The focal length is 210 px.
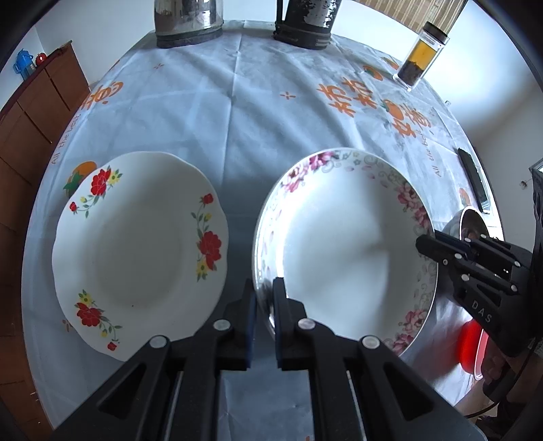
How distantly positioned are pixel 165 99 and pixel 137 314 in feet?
0.867

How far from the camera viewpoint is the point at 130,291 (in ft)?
0.484

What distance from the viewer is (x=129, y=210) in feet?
0.549

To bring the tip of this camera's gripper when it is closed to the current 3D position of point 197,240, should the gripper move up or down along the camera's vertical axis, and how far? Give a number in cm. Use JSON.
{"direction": "up", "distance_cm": 2.8}

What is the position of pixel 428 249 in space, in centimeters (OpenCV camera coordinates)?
(14.6, 1.6, 14.3)

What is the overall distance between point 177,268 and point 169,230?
0.034 metres

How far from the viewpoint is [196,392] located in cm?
4.3

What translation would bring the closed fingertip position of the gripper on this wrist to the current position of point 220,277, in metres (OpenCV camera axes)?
(-0.030, -0.004, 0.004)

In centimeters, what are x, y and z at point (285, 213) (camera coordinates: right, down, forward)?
(1.5, -1.3, 14.9)

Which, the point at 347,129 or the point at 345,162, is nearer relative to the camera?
the point at 345,162

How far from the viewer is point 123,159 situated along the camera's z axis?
153 mm

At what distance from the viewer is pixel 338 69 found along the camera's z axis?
295 mm

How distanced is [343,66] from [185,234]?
435 millimetres

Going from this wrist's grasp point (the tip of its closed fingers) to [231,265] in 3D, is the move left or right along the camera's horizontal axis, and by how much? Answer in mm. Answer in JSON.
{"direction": "left", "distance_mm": 28}

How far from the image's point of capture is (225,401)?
0.131 m

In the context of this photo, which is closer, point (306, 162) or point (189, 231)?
point (306, 162)

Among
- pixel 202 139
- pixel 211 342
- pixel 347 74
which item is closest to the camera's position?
pixel 211 342

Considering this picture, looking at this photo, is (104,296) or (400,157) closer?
(104,296)

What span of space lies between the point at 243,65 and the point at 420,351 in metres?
0.476

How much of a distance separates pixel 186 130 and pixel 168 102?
69 mm

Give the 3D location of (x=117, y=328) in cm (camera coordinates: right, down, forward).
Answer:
(-12.0, 7.8, 12.4)

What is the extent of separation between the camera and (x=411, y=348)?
16.2 cm

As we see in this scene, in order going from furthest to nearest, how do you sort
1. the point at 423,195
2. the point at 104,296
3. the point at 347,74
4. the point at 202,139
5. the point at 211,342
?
the point at 347,74
the point at 423,195
the point at 202,139
the point at 104,296
the point at 211,342

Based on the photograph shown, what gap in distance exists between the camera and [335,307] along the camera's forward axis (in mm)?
151

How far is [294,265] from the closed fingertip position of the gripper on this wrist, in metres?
0.031

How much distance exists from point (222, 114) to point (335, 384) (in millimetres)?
262

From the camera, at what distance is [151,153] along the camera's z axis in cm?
15.7
